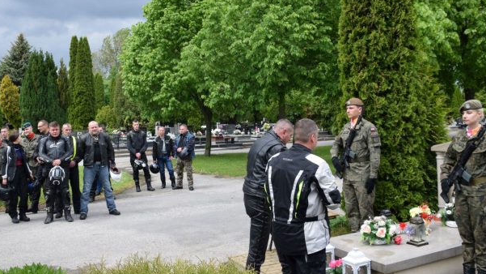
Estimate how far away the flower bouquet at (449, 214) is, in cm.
680.9
